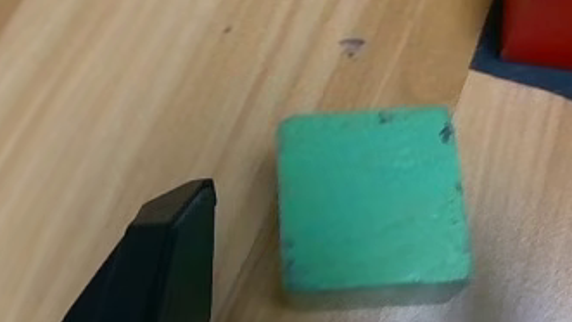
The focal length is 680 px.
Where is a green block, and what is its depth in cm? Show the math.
Pixel: (372, 205)
Edges: (278, 211), (465, 202)
Span in the image = sqrt((465 - 278)^2 + (211 - 202)^2) = 187 px
Actual span: about 4.2 cm
Distance from the camera = focal length * actual span / span in the image = 680 * 4.2 / 187 = 15.3 cm
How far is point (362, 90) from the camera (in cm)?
19.9
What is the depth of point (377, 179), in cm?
15.5
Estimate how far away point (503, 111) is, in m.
0.196
